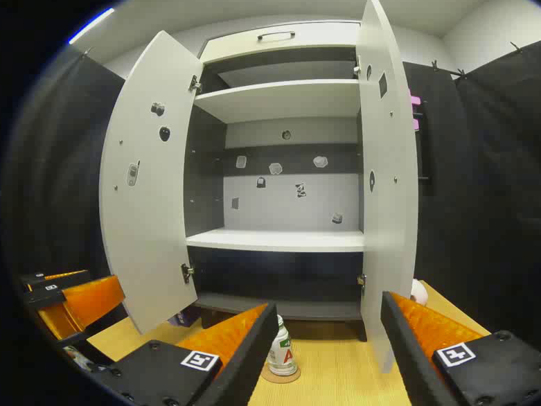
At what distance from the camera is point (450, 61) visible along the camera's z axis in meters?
0.86

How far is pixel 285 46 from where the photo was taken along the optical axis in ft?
1.69

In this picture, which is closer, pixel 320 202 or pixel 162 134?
pixel 162 134

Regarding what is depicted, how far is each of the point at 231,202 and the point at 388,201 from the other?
2.267 feet

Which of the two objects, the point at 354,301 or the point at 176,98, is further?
the point at 354,301

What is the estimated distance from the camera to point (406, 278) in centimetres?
23.0

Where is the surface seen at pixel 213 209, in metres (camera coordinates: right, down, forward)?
(-0.211, 0.026, 0.798)

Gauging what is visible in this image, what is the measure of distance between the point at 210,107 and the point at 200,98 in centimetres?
8.6

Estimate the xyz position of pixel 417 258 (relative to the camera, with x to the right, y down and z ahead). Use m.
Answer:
(0.725, 0.322, 0.903)

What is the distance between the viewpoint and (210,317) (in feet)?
2.06

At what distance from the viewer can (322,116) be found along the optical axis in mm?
815

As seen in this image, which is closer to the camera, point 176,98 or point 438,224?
point 176,98

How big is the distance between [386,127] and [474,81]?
4.190 ft

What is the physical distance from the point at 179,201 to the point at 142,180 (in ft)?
0.51

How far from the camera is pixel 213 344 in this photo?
3.49 inches

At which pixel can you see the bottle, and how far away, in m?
(281, 354), 0.394 m

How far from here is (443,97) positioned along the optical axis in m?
0.86

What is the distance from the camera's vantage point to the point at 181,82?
48.6cm
